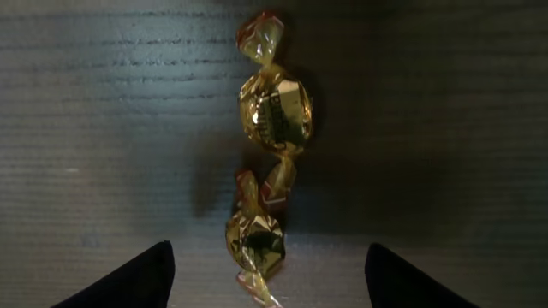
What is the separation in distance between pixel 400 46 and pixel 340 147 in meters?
0.04

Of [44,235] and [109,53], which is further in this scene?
[44,235]

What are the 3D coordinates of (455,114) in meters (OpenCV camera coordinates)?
(0.061, -0.014, 0.094)

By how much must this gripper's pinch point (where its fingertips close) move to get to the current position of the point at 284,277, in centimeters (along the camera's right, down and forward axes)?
(0.5, 2.2, 2.3)

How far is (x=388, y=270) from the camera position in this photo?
0.246 ft

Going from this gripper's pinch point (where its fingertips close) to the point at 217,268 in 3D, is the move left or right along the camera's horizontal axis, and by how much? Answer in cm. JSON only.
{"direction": "left", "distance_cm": 2.4}

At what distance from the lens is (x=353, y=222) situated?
0.364 ft

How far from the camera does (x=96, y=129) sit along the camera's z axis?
0.10 metres

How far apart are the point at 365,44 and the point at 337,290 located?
102mm

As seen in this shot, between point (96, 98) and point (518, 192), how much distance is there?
0.511 feet

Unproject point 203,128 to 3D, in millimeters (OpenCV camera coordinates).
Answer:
(-24, -10, 97)

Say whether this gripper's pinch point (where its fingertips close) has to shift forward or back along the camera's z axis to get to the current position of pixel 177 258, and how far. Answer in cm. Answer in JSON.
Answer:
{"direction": "back", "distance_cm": 1.8}

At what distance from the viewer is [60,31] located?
0.281 ft

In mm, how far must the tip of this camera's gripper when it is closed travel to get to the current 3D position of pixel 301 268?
30

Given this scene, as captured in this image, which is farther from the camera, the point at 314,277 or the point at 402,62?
the point at 314,277

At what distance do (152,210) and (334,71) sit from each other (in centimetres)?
8.6

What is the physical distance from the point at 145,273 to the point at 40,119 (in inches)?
2.73

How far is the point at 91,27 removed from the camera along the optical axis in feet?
0.28

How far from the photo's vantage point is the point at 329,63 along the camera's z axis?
88mm

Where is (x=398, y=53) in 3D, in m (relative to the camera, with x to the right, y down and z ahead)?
(0.039, -0.032, 0.087)

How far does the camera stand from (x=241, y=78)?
9.1cm

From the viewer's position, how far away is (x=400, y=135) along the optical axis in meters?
0.10

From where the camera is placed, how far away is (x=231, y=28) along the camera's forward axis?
85 millimetres

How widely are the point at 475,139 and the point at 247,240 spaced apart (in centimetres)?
8.6
